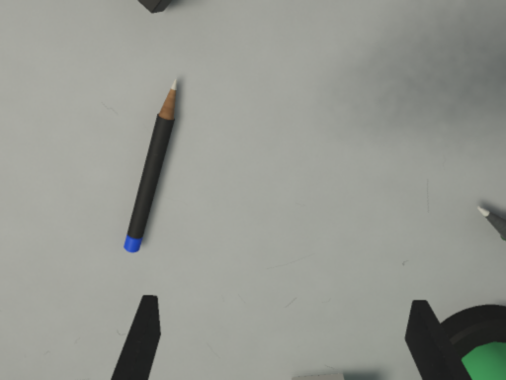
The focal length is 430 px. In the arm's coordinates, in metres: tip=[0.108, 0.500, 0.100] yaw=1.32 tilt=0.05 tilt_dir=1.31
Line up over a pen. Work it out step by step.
Pen: pixel (151, 172)
Spot straight below the gripper: (255, 144)
Offset right in the picture ≈ -0.064 m
Offset up in the picture ≈ -0.014 m
Picture right, in the arm's axes = (cos(yaw), sin(yaw)) = (cos(1.32), sin(1.32)) = (0.248, 0.969)
Picture up, in the arm's axes = (-sin(yaw), cos(yaw)) = (-0.969, 0.248)
Move = offset right × picture right + offset up × picture up = -0.064 × (0.248, 0.969) + (-0.014) × (-0.969, 0.248) = (-0.002, -0.065) m
Target = tip + move = (0.108, 0.500) + (-0.002, -0.065) = (0.106, 0.435) m
Length of the move = √((-0.002)² + (-0.065)²) = 0.065 m
Lined up before moving (within 0.02 m)? 0.065 ≥ 0.02, so no
